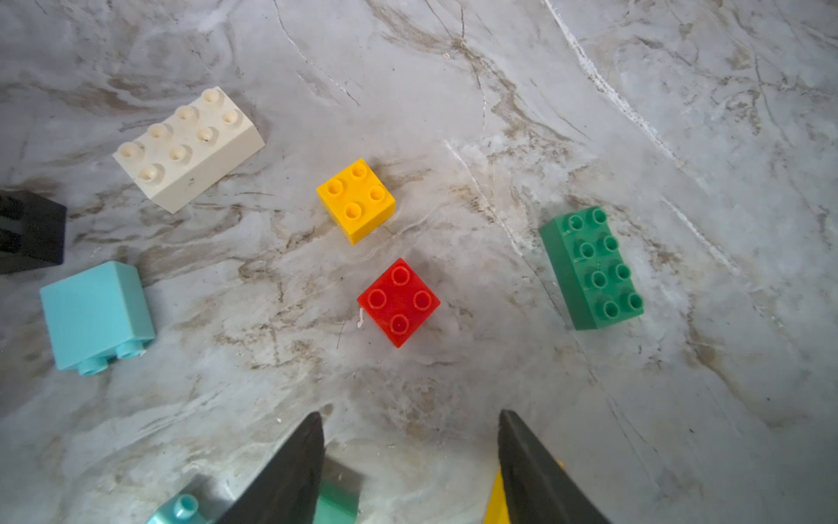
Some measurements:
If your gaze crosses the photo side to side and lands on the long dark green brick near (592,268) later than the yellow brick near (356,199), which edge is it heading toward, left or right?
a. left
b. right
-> b.
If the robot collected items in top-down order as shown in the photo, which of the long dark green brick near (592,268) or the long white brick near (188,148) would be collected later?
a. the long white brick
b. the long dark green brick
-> b.
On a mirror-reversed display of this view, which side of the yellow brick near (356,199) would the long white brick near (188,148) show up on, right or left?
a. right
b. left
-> a.
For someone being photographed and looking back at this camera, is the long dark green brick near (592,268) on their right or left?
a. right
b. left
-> b.
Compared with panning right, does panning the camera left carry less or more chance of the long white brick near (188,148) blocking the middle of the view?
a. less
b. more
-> b.
